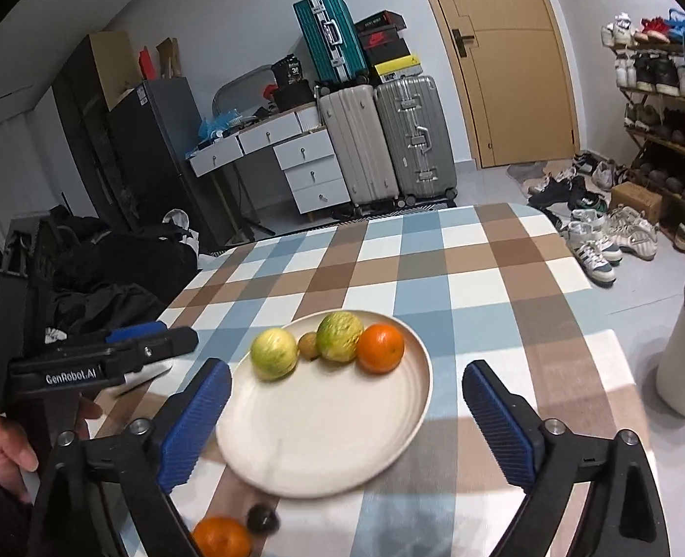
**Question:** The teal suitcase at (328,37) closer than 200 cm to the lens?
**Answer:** Yes

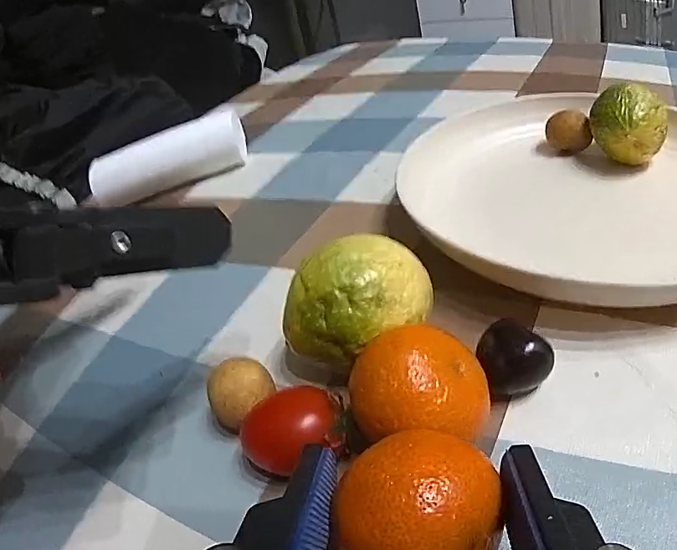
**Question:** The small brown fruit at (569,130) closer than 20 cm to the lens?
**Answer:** No

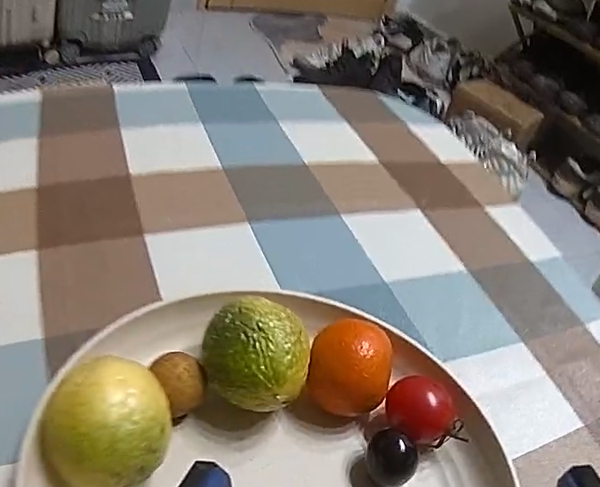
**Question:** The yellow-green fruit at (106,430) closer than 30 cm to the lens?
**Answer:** Yes

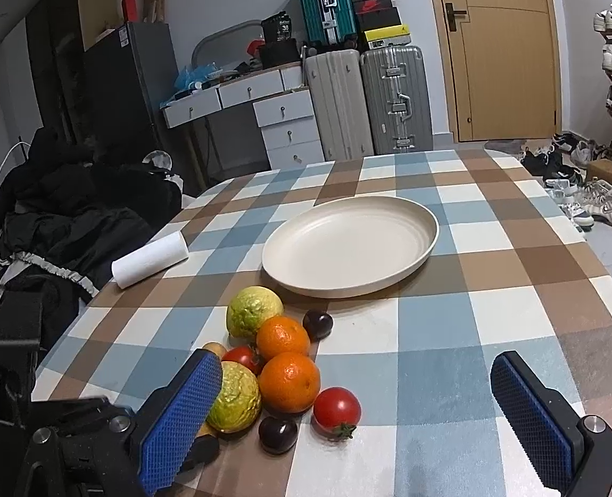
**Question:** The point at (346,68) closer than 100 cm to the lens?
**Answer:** No

